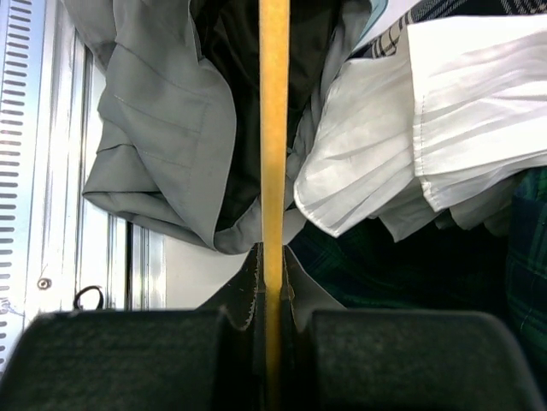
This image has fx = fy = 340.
distance from camera to point (214, 153)? Use inches. Digits only.
Answer: 12.8
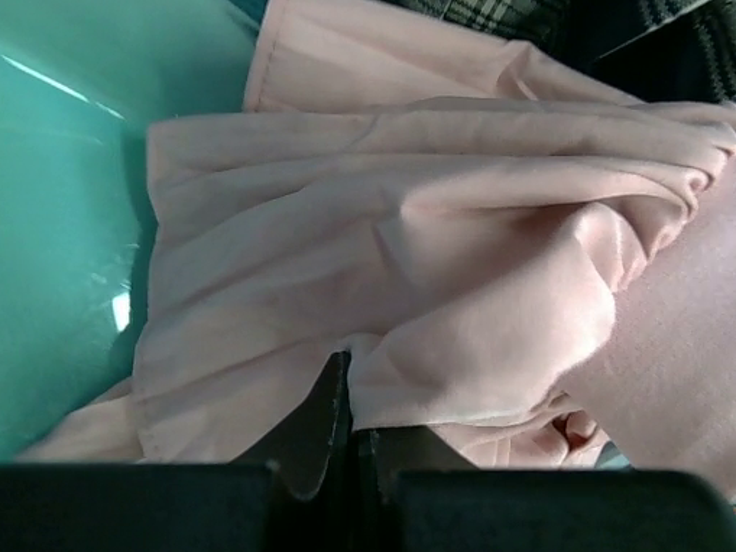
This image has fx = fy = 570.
distance from camera to point (197, 302)? Use inches. Digits only.
Answer: 6.8
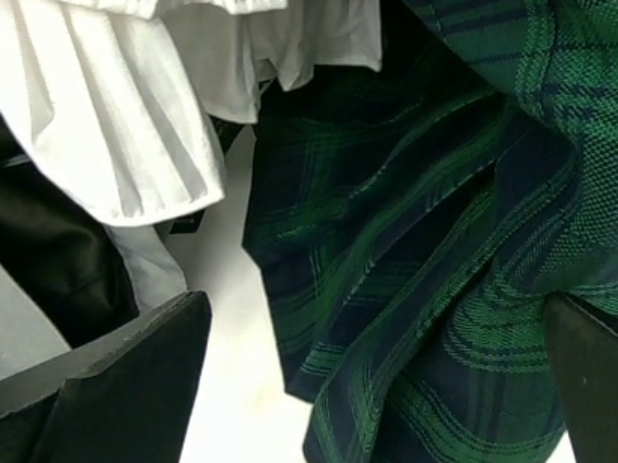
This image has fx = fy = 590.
distance from camera to point (127, 45)? Use inches. Digits only.
Answer: 8.0
